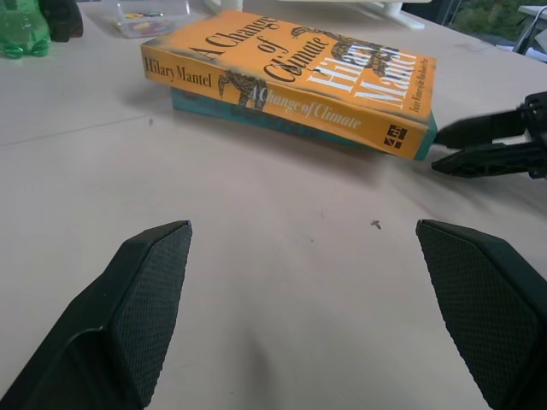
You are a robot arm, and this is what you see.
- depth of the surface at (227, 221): 21.5 centimeters
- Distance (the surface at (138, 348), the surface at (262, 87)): 22.3 centimeters
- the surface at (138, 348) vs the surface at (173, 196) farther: the surface at (173, 196)
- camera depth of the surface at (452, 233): 8.3 centimeters
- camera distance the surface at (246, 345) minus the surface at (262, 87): -9.8 centimeters
